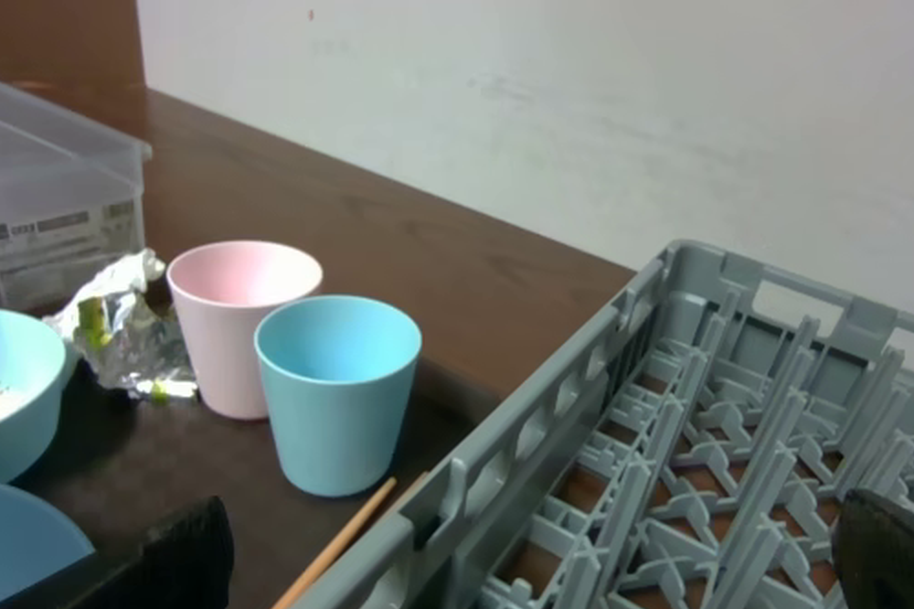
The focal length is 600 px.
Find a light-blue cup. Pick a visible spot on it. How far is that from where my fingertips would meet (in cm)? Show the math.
Where the fingertips would meet: pixel (532, 544), depth ≈ 9.5 cm
Light-blue cup: pixel (339, 341), depth ≈ 31.7 cm
Forward = object depth - fingertip depth = 31.7 - 9.5 = 22.2 cm
Right of the fingertips ≈ -10.4 cm
Down from the fingertips ≈ -2.7 cm
Distance = √(forward² + right² + down²) = √(22.2² + (-10.4)² + (-2.7)²) = 24.7 cm
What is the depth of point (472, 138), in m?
0.69
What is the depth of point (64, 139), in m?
0.45
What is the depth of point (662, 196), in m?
0.60
